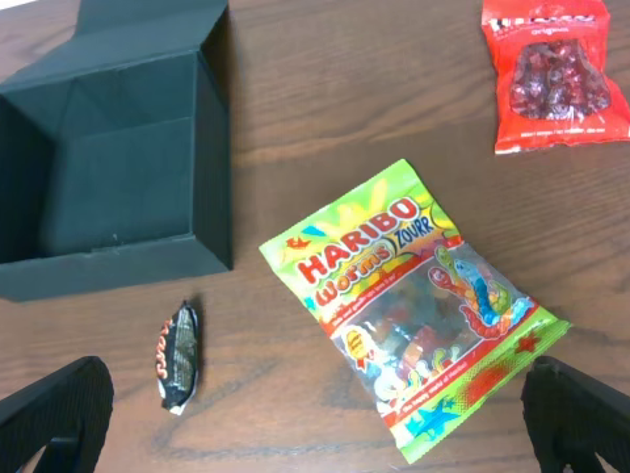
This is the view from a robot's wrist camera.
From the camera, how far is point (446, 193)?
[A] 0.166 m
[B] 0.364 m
[B] 0.364 m

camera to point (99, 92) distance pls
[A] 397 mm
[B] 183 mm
[A] 397 mm

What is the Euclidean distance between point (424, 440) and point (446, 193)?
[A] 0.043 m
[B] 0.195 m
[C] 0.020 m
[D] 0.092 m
[B] 0.195 m

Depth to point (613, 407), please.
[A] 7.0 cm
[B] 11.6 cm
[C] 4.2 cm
[A] 7.0 cm

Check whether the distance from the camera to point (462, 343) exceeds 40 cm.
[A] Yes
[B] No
[B] No

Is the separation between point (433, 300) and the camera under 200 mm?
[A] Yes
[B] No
[B] No

